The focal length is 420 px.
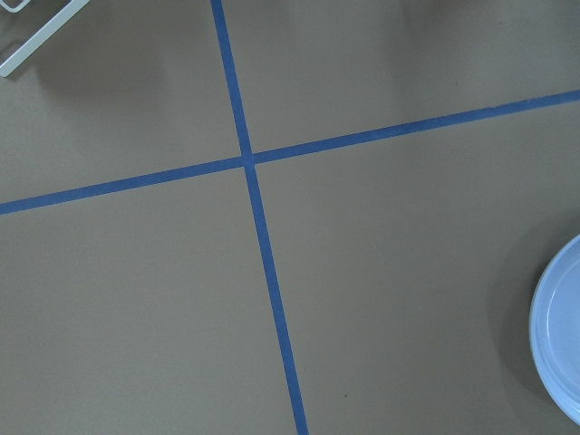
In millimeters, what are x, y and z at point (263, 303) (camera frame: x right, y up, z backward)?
(-25, -76, -384)

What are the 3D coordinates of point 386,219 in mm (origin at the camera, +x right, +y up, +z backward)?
(88, 0, -388)

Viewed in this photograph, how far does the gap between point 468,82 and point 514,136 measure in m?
0.065

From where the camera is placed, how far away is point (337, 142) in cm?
38.8

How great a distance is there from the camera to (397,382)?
15.18 inches

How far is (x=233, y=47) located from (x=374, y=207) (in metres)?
0.197

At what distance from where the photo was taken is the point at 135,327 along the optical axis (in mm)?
381

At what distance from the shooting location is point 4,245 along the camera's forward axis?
380 mm

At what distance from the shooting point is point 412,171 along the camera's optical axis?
390 mm

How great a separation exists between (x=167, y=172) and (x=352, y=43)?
20.9 cm

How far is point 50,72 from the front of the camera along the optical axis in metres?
0.384

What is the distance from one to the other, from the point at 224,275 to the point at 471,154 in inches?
10.00

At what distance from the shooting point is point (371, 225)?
388 millimetres

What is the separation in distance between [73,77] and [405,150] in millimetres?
311

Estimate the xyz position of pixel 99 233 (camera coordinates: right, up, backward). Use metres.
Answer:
(-0.173, -0.012, -0.382)

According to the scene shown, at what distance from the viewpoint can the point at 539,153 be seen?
15.47 inches

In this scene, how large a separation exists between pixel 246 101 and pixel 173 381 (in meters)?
0.263

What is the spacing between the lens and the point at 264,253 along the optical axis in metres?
0.385
